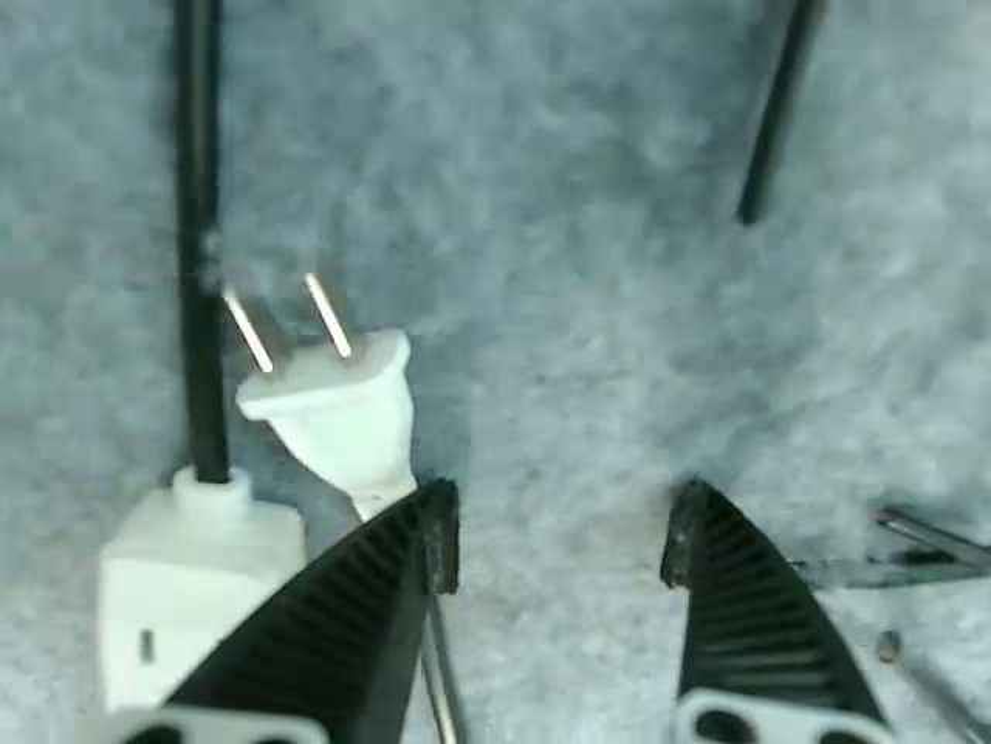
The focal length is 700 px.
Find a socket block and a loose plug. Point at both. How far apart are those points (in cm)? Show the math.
Socket block: pixel (185, 599), depth ~ 11.6 cm
Loose plug: pixel (335, 396), depth ~ 10.5 cm
Gap across the image ~ 4.4 cm
Depth gap = 11.6 - 10.5 = 1.1 cm
Straight-line distance = sqrt(gap across the image**2 + depth gap**2) = sqrt(4.4**2 + 1.1**2) = 4.5 cm
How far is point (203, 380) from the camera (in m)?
0.106
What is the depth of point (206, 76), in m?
0.086
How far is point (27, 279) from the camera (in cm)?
10.1
